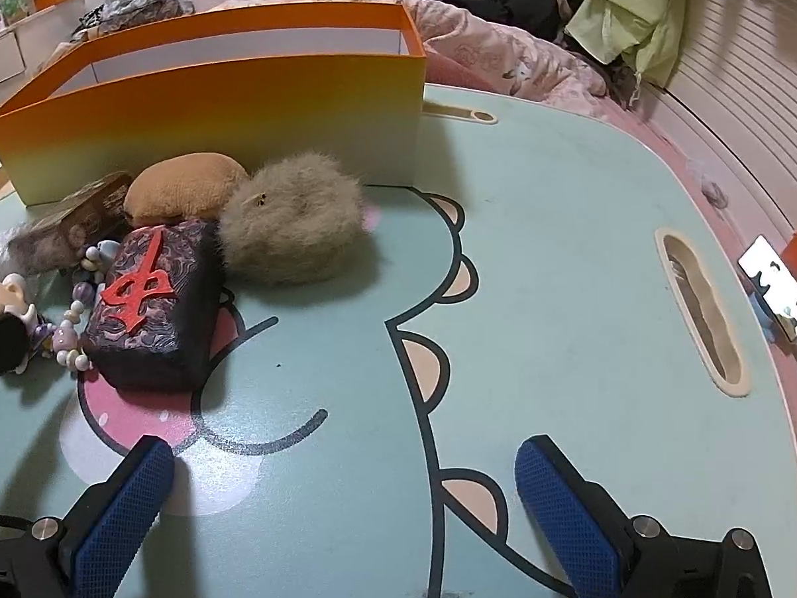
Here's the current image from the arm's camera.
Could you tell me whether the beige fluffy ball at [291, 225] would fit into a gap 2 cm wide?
nope
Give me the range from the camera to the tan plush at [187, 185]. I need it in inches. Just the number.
5.4
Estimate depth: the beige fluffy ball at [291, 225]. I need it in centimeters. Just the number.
13.1
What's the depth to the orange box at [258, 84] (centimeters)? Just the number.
14.2
